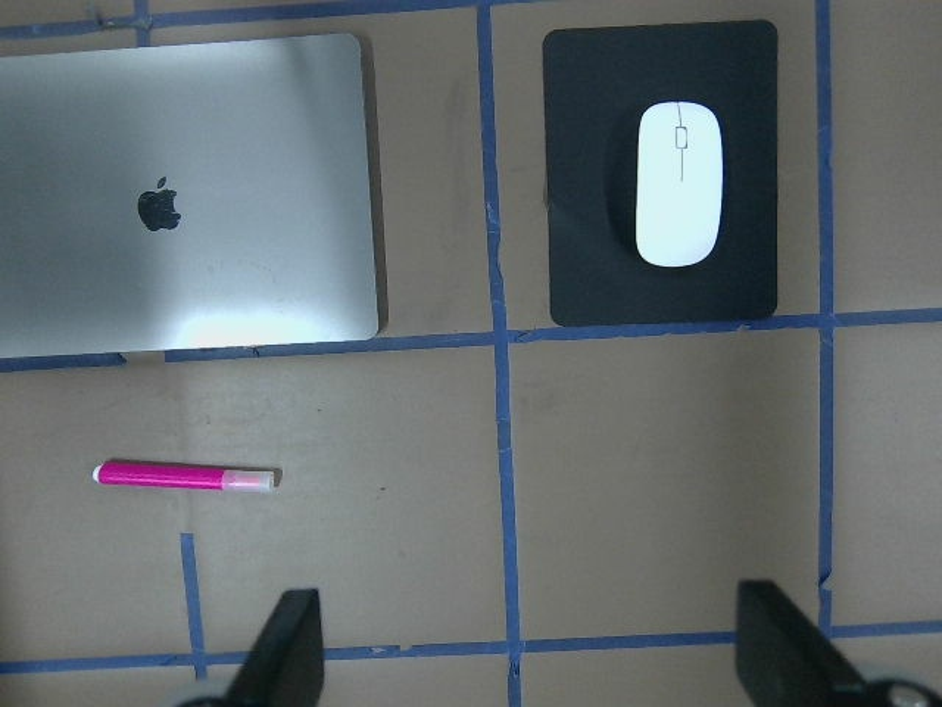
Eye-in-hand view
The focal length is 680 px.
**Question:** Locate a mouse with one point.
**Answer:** [677, 183]

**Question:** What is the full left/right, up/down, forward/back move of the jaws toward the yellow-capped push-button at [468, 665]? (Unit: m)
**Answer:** No yellow-capped push-button visible

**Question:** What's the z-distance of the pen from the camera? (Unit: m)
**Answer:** 0.514 meters

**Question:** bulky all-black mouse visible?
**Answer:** No

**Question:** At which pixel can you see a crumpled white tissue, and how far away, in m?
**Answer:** Not in the image

